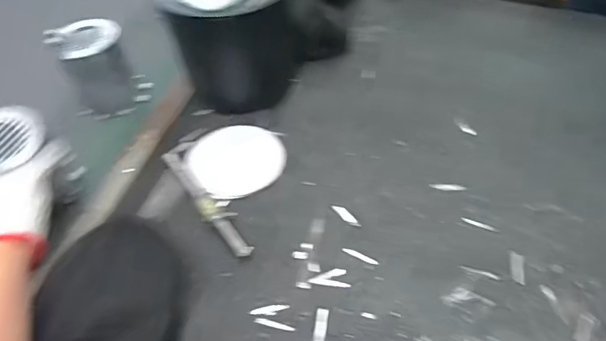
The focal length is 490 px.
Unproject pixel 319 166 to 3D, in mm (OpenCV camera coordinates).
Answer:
(21, -5, 632)

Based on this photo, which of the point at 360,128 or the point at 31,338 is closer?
the point at 31,338

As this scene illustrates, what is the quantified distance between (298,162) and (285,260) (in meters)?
0.140

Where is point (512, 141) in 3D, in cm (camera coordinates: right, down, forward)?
(27.6, -3.8, 64.1)

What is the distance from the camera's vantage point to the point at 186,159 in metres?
0.651

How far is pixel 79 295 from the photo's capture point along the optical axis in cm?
46.5

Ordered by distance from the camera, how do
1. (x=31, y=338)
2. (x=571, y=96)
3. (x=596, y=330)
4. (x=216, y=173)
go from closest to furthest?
(x=31, y=338), (x=596, y=330), (x=216, y=173), (x=571, y=96)

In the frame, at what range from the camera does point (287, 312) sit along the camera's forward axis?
0.518 meters

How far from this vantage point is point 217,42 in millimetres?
647

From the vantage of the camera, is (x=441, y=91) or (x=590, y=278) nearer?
(x=590, y=278)

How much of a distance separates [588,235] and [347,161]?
29.3cm

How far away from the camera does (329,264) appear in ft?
1.804

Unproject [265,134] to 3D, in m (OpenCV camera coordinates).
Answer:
(-0.052, -0.050, 0.682)

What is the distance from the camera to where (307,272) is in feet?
1.790

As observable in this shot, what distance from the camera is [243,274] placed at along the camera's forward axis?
0.548m

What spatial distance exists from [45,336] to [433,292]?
383 millimetres

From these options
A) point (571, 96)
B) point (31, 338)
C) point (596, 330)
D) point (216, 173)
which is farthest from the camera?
point (571, 96)

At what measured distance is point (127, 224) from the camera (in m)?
0.545

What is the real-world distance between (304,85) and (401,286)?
1.073 feet

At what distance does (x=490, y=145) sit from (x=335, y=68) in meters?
0.257

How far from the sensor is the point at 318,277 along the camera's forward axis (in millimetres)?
541

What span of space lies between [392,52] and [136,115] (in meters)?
0.417

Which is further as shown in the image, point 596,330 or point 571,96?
point 571,96
